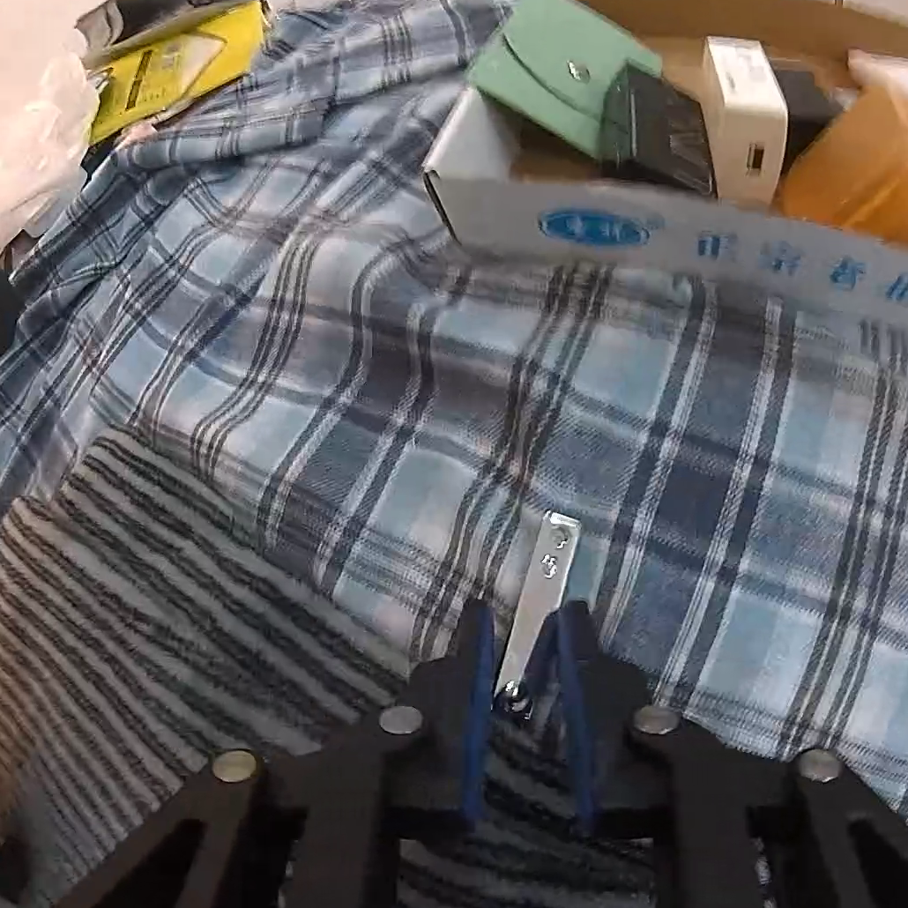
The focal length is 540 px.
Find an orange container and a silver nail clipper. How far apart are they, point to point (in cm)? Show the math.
Orange container: pixel (863, 162), depth ~ 11.0 cm
Silver nail clipper: pixel (541, 594), depth ~ 12.7 cm
Difference in the image plane ~ 14.8 cm
Depth difference = 12.7 - 11.0 = 1.7 cm
Straight-line distance = sqrt(difference in the image plane**2 + depth difference**2) = sqrt(14.8**2 + 1.7**2) = 14.9 cm
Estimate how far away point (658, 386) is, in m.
0.144
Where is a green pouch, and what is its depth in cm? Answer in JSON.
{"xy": [554, 83], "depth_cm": 15.9}
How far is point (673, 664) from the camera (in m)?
0.119
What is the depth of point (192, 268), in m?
0.208
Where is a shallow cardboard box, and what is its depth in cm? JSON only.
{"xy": [784, 259], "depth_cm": 12.6}
